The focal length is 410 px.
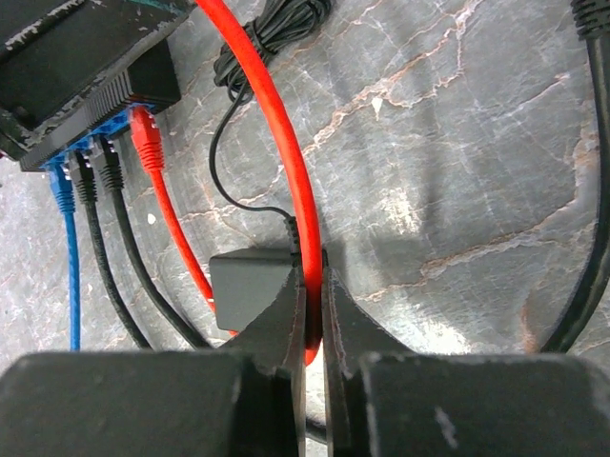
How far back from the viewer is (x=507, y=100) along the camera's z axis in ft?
0.431

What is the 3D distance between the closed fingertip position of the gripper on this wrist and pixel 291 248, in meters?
0.041

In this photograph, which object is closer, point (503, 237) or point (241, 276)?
point (503, 237)

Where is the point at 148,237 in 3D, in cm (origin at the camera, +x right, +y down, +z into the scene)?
(-9.6, 0.6, 25.6)

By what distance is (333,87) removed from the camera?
16.8 centimetres

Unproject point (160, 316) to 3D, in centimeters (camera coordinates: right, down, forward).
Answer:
(-9.0, 5.5, 26.0)

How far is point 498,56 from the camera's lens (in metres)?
0.131

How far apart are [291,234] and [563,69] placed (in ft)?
0.382

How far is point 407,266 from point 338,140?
0.191 ft

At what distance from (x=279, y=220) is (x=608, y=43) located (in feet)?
0.445

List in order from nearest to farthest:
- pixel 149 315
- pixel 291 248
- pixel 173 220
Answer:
pixel 291 248, pixel 173 220, pixel 149 315

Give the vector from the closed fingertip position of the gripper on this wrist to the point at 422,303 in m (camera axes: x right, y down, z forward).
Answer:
(0.041, 0.011, 0.009)

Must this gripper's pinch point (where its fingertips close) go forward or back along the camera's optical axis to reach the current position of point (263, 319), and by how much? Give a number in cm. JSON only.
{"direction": "back", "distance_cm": 5.3}

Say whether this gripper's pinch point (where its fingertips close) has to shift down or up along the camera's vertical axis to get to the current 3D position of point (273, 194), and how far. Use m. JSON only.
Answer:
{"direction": "up", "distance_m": 0.034}

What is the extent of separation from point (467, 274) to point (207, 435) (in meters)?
0.134

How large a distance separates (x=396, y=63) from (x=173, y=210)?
139 mm

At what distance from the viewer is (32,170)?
281 mm

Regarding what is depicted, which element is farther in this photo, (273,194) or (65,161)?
(65,161)

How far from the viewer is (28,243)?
356 mm

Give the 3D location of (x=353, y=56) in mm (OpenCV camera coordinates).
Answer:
(19, -68, 161)

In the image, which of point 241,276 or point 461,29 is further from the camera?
point 241,276

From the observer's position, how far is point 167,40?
220 millimetres

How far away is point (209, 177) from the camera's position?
8.56 inches

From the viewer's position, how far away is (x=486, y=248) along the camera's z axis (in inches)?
5.58

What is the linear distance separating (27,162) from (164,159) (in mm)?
109

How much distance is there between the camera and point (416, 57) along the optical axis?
14.7 centimetres

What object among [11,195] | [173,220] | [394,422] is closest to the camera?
[394,422]
